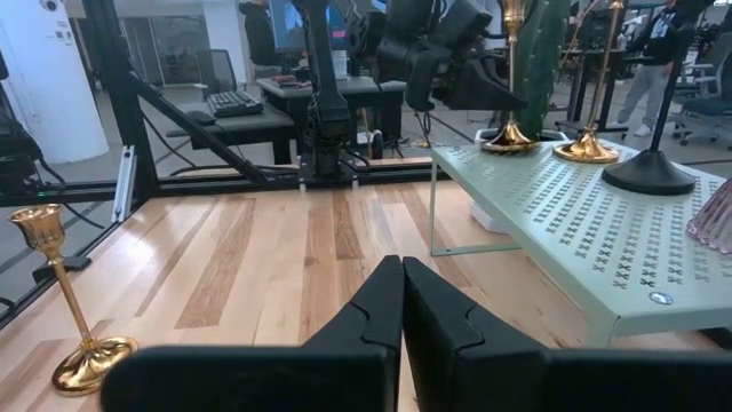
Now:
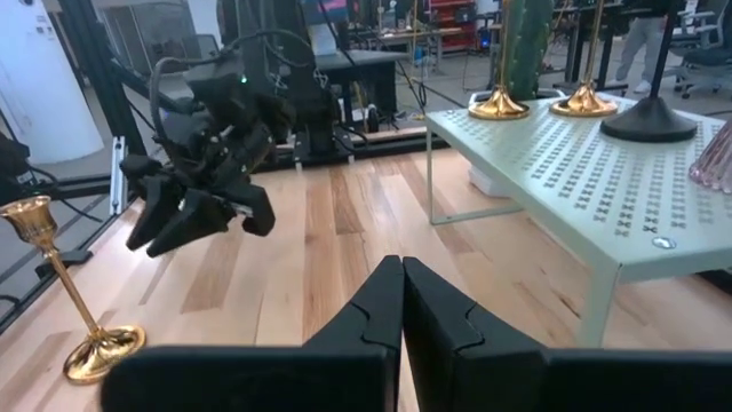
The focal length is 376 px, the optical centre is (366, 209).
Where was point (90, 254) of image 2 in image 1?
[89, 261]
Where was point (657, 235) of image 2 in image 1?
[654, 289]
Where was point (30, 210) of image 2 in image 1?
[40, 217]
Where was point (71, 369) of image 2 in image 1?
[60, 379]
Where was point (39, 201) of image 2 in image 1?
[50, 209]
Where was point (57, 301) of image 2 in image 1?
[52, 307]
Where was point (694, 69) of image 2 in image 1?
[693, 117]
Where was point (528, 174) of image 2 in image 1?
[531, 217]
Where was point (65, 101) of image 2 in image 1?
[76, 103]
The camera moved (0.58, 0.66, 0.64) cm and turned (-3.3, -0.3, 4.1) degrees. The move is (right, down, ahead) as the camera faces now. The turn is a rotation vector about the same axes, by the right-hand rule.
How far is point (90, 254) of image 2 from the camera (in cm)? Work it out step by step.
In image 1: (89, 261)
Lens distortion: small
With the camera's turn undone = (89, 261) rotated by (3.3, 0.3, -4.1) degrees = (98, 258)
Shift in x = 98 − 90 = 8 px, too small to triangulate
Depth by eye ≈ 51.4 cm
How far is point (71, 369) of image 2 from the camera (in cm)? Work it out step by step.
In image 1: (60, 379)
Lens distortion: small
With the camera's turn undone = (60, 379) rotated by (3.3, 0.3, -4.1) degrees = (83, 373)
Shift in x = 83 − 71 = 12 px
Pixels from centre = 83 − 366 = -283 px
Depth = (focal length × move right − pixels from centre × move ahead) ÷ shift = (376 × 0.58 − (-283) × 0.64) ÷ 12 = (218.08 − (-181.12)) ÷ 12 = 399.2 ÷ 12 = 33.3 cm
